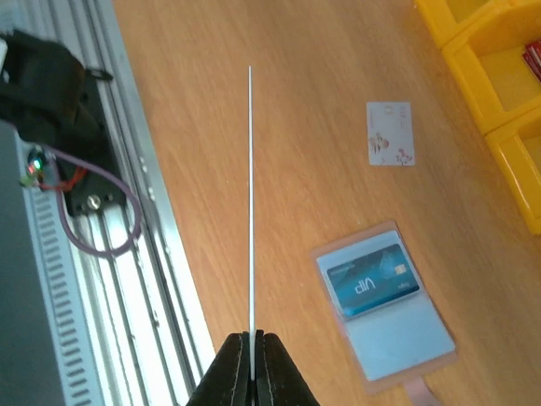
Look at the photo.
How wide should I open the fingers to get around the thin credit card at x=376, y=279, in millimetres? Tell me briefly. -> roughly 54 millimetres
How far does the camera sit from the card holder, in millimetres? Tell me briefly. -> Looks like 378 millimetres.
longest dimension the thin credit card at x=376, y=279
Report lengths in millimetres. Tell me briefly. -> Somewhere around 85 millimetres.
